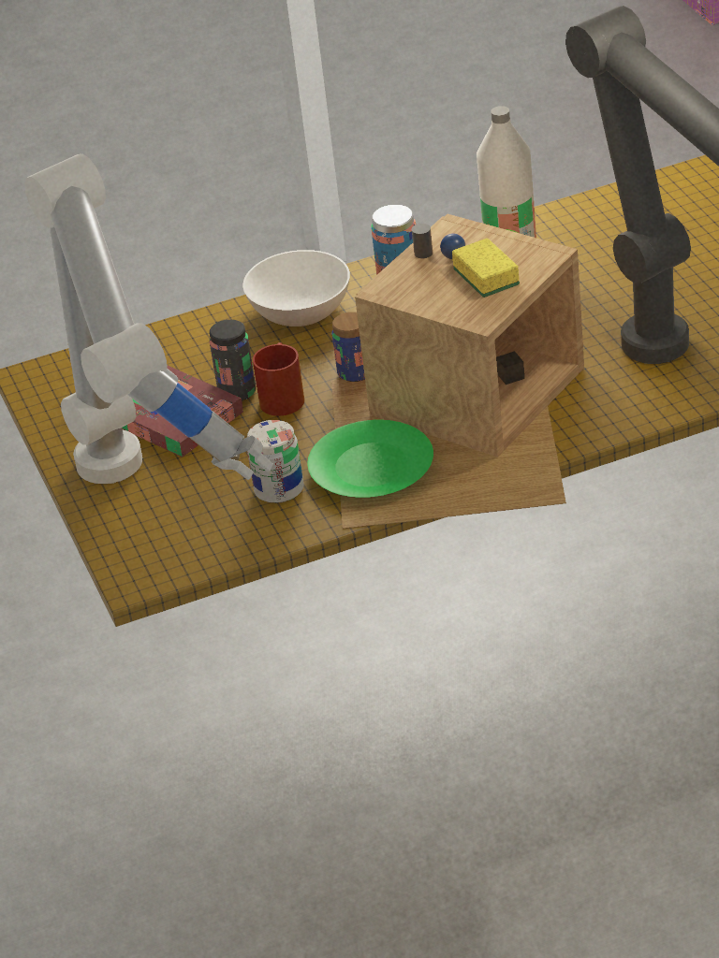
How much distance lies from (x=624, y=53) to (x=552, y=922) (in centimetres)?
136.3

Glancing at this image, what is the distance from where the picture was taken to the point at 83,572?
472.5cm

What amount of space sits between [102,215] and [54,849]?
6.651 ft

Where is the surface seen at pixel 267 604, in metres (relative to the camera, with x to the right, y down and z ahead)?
(-0.172, 0.235, 4.594)

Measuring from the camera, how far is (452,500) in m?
3.698

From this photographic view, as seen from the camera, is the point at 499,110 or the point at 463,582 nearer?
the point at 499,110

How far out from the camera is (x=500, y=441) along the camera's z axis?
3760 mm

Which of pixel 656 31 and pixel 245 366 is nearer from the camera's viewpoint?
pixel 245 366

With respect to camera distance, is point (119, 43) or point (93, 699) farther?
point (119, 43)

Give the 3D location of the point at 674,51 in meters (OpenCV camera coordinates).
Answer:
(0.778, -1.055, 6.088)

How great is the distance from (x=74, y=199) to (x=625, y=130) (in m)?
0.860

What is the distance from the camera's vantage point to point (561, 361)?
391.9 centimetres

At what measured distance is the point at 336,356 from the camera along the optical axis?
394.5 cm

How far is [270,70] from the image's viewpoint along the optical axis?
245.12 inches

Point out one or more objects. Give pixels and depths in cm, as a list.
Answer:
- plate (370, 458): 379.2 cm
- cube (510, 368): 386.9 cm

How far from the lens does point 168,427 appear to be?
3.871m

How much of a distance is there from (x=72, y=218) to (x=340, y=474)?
61.3cm

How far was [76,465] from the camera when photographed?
12.579 ft
